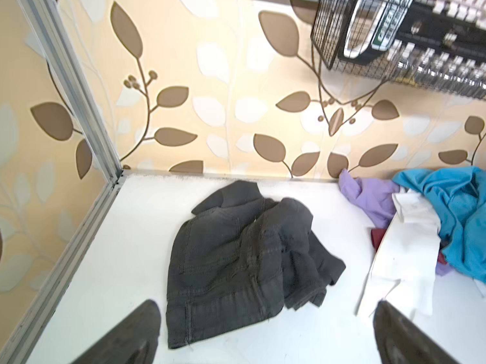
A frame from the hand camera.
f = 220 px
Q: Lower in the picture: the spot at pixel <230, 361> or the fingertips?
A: The spot at pixel <230, 361> is lower in the picture.
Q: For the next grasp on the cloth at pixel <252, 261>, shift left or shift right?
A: That's left.
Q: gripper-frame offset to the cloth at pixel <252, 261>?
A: Go 2.2 cm left, 17.2 cm down and 20.9 cm forward.
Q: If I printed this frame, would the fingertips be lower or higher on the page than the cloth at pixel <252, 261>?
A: In the frame, the fingertips appear lower than the cloth at pixel <252, 261>.
